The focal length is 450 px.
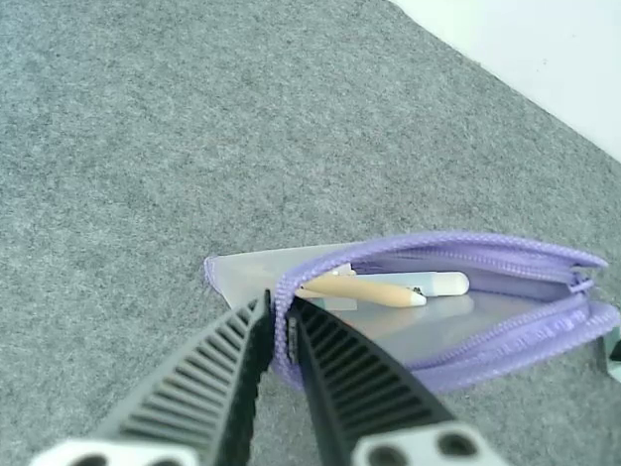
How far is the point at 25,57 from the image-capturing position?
1.061 feet

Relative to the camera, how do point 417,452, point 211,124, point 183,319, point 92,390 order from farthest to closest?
point 211,124
point 183,319
point 92,390
point 417,452

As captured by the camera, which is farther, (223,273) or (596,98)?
(596,98)

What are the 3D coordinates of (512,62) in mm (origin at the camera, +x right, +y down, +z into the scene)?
(202, -170, 450)

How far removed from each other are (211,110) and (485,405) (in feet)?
1.001

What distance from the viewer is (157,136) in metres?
0.332

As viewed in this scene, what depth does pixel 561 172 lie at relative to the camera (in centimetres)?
44.4

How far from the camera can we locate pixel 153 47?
0.358 meters

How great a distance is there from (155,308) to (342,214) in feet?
0.509

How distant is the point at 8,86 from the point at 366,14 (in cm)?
31.8

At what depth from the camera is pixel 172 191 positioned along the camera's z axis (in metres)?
0.319

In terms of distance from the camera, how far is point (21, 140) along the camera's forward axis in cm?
30.1

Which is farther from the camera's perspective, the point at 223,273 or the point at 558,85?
the point at 558,85

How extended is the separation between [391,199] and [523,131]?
0.179 meters

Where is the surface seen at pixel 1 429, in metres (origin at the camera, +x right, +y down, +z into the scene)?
(-0.168, 0.107, 0.241)

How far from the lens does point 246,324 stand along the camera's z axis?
11.5cm

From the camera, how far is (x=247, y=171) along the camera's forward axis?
1.126 feet

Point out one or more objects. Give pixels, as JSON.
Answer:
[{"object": "tan pen", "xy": [360, 288]}, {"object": "white pen", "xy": [442, 282]}, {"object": "pouch", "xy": [469, 302]}]
